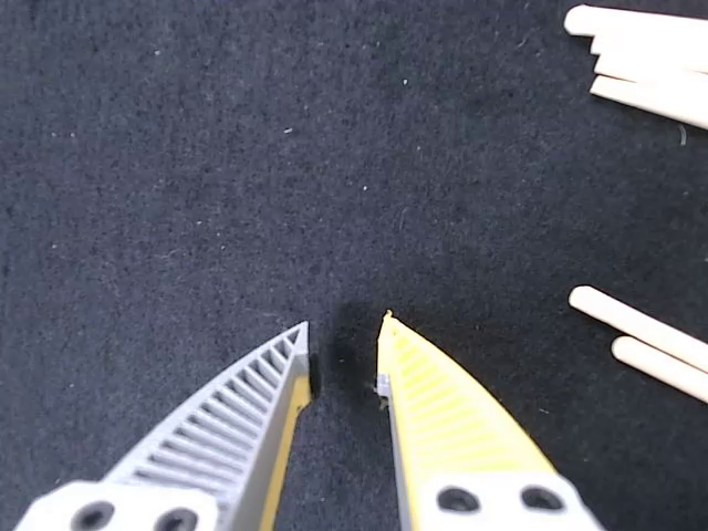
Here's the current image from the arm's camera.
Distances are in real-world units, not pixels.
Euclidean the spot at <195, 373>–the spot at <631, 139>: 118 millimeters
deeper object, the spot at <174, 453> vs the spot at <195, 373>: The spot at <195, 373>
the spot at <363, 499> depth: 124 millimeters
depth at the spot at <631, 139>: 114 millimeters
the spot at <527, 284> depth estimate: 117 millimeters
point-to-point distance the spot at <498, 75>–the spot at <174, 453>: 104 millimeters
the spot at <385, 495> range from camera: 123 millimeters
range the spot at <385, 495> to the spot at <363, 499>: 6 millimeters
